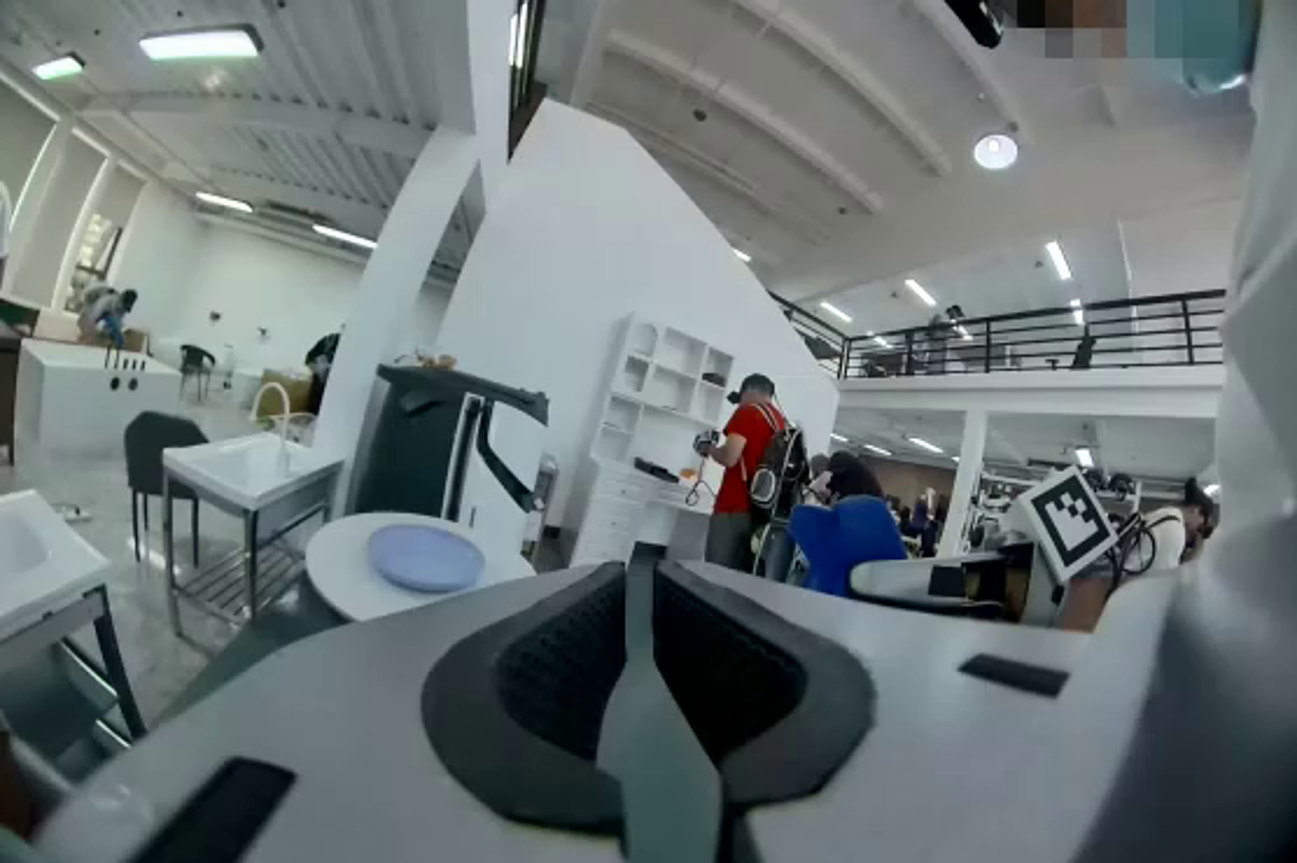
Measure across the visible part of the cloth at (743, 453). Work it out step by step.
True size ≈ 57.1 cm
Edges: (719, 511), (763, 405)
Apparent size = √((763 - 719)² + (511 - 405)²) = 115 px
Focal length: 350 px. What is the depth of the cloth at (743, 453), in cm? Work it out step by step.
Depth = focal length · true size / apparent size = 350 · 57.1 / 115 = 173.8 cm
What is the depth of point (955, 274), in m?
4.45
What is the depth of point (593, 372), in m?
2.78
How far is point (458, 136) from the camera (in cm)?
160.4
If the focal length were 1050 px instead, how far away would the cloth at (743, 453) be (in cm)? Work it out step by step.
Depth = focal length · true size / apparent size = 1050 · 57.1 / 115 = 521.3 cm
